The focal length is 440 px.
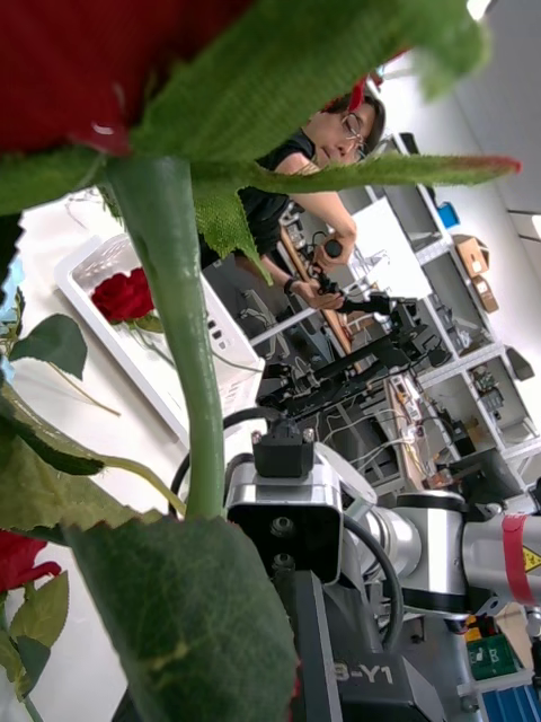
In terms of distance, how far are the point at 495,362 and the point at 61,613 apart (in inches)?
198.57

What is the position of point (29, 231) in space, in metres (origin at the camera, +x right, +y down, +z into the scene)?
(-0.352, -0.192, 0.648)

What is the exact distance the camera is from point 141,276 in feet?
2.284

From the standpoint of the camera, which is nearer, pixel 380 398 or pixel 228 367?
pixel 228 367

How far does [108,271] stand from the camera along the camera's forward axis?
0.756 m

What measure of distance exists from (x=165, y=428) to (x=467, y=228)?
4.634 m

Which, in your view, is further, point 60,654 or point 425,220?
point 425,220

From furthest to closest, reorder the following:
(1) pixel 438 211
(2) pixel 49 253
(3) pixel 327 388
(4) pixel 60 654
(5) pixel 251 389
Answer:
(1) pixel 438 211
(3) pixel 327 388
(5) pixel 251 389
(2) pixel 49 253
(4) pixel 60 654

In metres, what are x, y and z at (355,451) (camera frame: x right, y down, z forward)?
(0.772, 0.800, 3.905)

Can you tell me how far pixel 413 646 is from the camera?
3.337 m

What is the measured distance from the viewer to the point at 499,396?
4747 millimetres

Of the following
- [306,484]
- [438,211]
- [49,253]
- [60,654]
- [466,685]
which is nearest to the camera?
[306,484]

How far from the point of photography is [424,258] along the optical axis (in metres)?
4.728

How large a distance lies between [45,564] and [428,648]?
4.157m

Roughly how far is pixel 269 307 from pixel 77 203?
2.899m

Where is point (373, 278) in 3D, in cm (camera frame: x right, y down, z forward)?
(67.8, -53.6, 284.4)

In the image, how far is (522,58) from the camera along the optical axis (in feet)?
11.673

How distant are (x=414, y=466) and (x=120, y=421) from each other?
2.592 m

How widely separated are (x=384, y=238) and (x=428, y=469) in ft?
5.425

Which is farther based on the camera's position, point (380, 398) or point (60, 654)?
point (380, 398)

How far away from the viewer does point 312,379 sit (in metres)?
1.223

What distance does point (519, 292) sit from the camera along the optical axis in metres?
4.559

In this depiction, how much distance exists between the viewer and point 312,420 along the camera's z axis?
363.8cm
